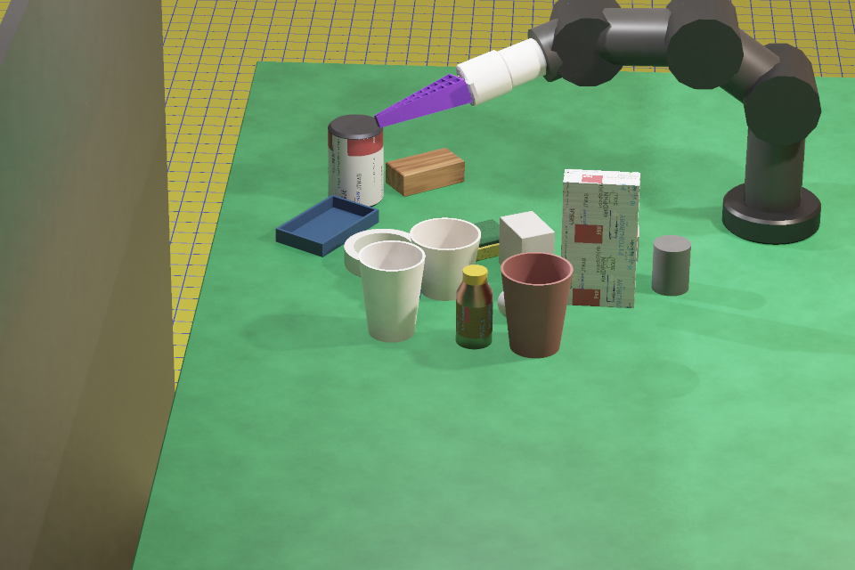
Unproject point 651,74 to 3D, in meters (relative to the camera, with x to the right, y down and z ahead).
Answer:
(0.329, -0.309, 4.483)

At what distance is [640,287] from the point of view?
3889mm

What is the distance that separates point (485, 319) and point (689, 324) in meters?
0.266

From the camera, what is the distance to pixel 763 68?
3916mm

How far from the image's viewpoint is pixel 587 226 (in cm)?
379.0

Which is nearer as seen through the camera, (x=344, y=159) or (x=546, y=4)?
(x=344, y=159)

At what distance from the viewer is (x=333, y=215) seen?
405.5cm

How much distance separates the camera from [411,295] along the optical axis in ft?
12.225

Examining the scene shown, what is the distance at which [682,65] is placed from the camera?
388.9 centimetres

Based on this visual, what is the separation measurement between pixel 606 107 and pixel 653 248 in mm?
557

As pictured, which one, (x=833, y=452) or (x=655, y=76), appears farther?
(x=655, y=76)

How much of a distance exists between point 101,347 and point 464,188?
21.39 inches

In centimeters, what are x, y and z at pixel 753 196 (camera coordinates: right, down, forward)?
(42.8, -11.6, 400.5)

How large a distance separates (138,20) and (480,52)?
2.393 m

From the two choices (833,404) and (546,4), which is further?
(546,4)

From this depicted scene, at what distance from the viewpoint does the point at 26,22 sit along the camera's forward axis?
3.352 m

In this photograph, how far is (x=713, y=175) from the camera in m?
4.180
